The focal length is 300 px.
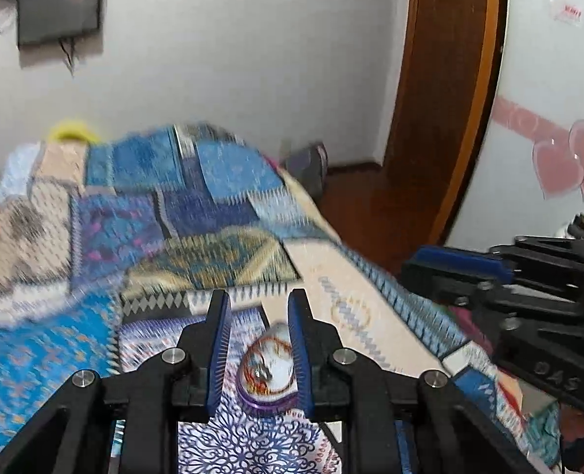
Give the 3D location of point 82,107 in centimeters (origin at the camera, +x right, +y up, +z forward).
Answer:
(-95.6, 59.8, 104.5)

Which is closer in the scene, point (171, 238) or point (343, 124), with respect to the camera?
point (171, 238)

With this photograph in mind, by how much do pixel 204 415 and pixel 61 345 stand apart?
0.301 m

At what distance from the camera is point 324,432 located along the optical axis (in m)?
0.228

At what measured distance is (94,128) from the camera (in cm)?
114.0

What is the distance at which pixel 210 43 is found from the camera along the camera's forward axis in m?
1.213

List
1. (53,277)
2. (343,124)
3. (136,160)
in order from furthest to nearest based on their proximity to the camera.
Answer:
(343,124), (136,160), (53,277)

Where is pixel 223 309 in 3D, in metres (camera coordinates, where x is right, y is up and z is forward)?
(-0.024, -0.026, 0.105)

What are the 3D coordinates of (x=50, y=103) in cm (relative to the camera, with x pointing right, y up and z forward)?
(-108.2, 60.4, 93.5)

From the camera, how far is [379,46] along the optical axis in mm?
1723

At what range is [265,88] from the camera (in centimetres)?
152.0

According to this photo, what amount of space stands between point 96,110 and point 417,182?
2.006 m

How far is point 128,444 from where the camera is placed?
0.149ft

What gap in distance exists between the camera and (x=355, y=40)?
1606mm

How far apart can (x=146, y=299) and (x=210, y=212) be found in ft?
1.185

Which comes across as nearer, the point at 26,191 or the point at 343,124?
the point at 26,191

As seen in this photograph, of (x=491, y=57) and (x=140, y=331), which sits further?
(x=491, y=57)

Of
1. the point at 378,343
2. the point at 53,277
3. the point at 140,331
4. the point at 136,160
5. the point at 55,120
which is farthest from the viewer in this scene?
the point at 55,120

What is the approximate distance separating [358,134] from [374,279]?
1.891m

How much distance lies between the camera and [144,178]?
667mm

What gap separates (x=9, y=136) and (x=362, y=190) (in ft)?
7.020

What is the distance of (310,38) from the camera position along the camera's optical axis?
57.61 inches

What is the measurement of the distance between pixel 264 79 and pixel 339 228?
0.913 m
